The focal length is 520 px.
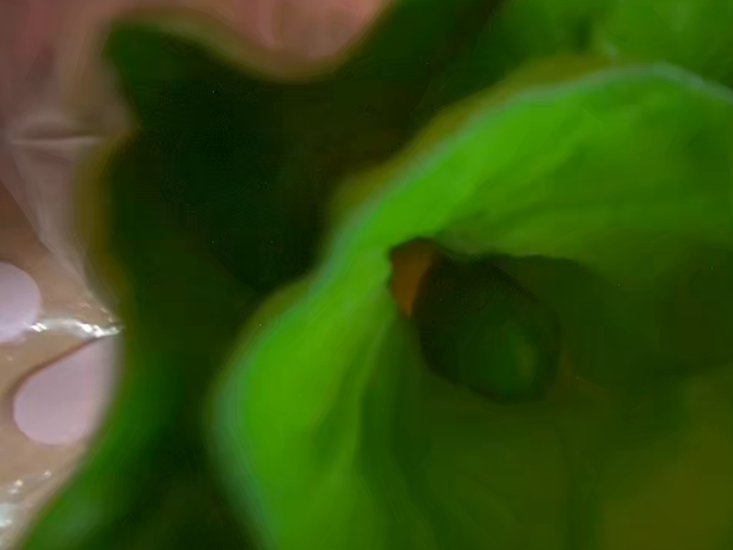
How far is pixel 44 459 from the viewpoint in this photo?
0.726 feet

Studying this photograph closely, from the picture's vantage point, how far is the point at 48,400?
226 mm

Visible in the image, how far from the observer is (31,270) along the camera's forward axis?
0.756ft

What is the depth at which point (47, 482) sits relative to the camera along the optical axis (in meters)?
0.220
